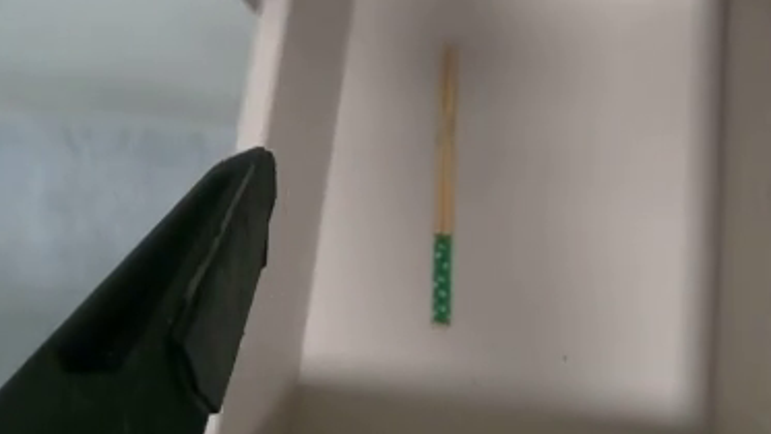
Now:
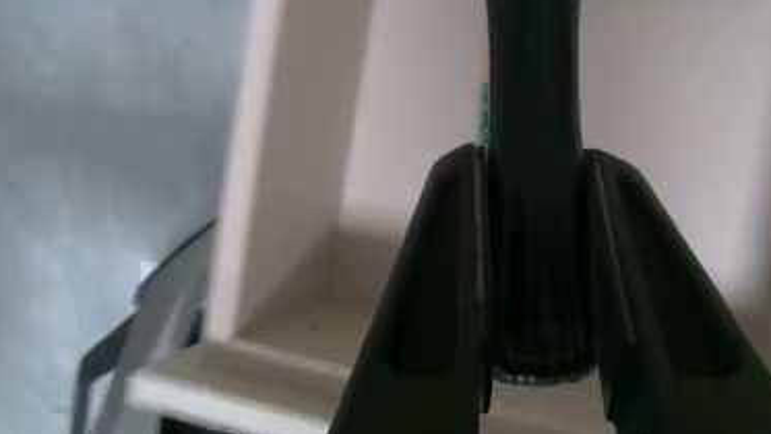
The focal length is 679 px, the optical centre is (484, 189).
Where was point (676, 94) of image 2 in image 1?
[607, 234]
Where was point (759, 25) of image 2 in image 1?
[669, 172]
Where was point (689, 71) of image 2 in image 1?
[615, 214]
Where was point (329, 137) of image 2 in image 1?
[291, 292]
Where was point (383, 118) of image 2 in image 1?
[340, 273]
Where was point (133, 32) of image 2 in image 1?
[60, 209]
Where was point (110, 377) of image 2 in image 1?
out of view
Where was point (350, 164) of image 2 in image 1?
[309, 318]
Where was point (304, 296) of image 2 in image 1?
out of view
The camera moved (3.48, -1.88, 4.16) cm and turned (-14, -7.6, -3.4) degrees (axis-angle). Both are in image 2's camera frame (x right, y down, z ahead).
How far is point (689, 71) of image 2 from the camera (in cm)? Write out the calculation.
In image 1: (615, 214)
Lens distortion: small
Corrected for the turn = (615, 214) rotated by (14, 7.6, 3.4) degrees = (719, 55)
Parallax in x = 719 - 689 = 30 px
Pixels from centre = 719 - 484 = 235 px
Depth = (focal length * move right - pixels from centre * move ahead) / parallax = (679 * 3.48 - 235 * 4.16) / 30 = (2362.92 - 977.6) / 30 = 1385.32 / 30 = 46.2 cm
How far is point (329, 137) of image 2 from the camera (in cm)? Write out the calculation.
In image 1: (291, 292)
Lens distortion: small
Corrected for the turn = (291, 292) rotated by (14, 7.6, 3.4) degrees = (386, 116)
Parallax in x = 386 - 329 = 57 px
Pixels from centre = 386 - 484 = -98 px
Depth = (focal length * move right - pixels from centre * move ahead) / parallax = (679 * 3.48 - (-98) * 4.16) / 57 = (2362.92 - (-407.68)) / 57 = 2770.6 / 57 = 48.6 cm
